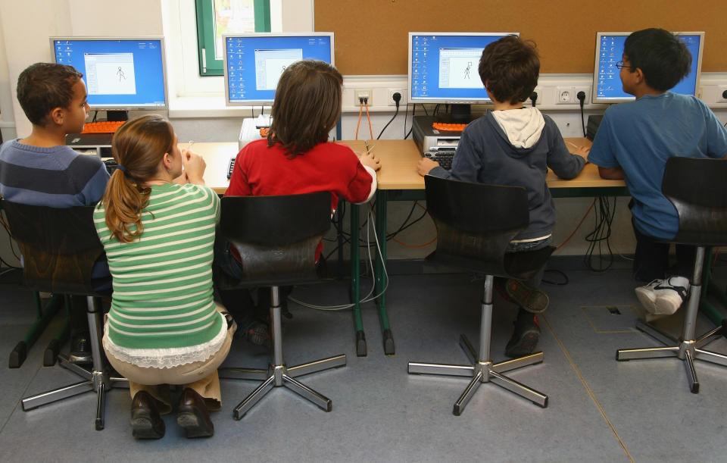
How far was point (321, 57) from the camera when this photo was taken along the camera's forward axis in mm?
2686

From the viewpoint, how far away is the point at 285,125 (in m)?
1.85

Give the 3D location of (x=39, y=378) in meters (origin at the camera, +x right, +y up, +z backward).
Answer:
(-1.14, -0.52, -2.25)

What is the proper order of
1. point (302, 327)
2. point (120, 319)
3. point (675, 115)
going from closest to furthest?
point (120, 319) < point (675, 115) < point (302, 327)

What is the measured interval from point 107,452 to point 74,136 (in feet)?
4.17

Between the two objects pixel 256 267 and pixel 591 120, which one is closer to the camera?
pixel 256 267

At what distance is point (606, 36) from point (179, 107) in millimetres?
1903

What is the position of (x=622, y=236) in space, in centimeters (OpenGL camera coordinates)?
(131, -2, -326)

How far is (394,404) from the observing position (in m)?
2.11

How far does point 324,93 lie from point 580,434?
1276 millimetres

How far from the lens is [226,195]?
6.14 ft

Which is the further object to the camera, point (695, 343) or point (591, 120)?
point (591, 120)

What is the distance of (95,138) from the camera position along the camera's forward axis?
8.27ft

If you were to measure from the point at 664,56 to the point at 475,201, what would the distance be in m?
0.86

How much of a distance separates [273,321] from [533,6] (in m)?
1.83

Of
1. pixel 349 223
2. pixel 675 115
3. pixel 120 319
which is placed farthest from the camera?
pixel 349 223

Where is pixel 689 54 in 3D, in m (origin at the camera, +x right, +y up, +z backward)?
(1.11, 0.60, -2.19)

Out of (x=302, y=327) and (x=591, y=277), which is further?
(x=591, y=277)

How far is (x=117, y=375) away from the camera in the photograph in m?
2.23

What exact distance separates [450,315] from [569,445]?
2.91 feet

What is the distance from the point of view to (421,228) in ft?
10.4

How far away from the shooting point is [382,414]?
2055 mm

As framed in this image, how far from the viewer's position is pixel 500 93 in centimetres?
203
